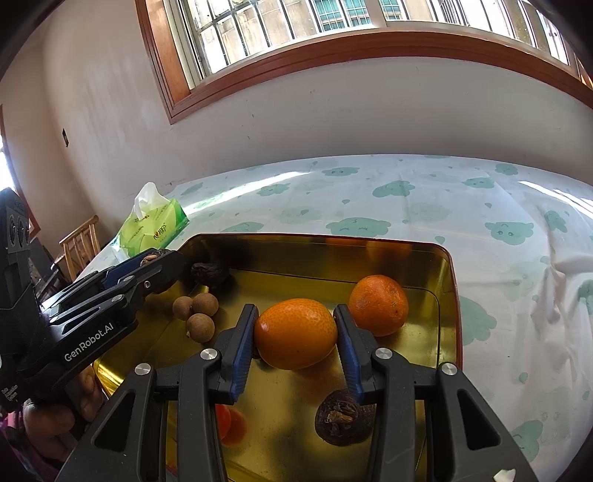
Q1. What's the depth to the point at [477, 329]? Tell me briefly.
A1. It's roughly 4.8 in from the lens.

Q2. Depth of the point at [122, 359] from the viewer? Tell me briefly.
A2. 5.7 in.

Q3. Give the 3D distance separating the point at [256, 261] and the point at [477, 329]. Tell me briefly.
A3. About 7.9 in.

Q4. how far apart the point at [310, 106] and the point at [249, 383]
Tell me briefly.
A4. They're about 23.3 in apart.

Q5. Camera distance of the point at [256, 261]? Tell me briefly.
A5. About 8.5 in.

